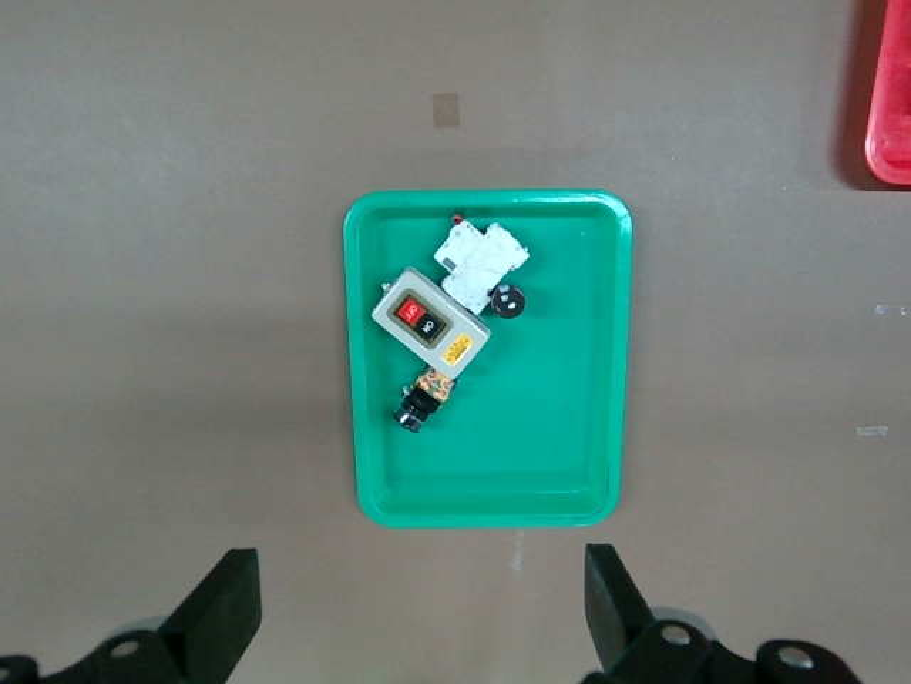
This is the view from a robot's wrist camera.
Distance between end-effector fingertips and the green tray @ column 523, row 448? Give it in millimetres. Just the number.
420
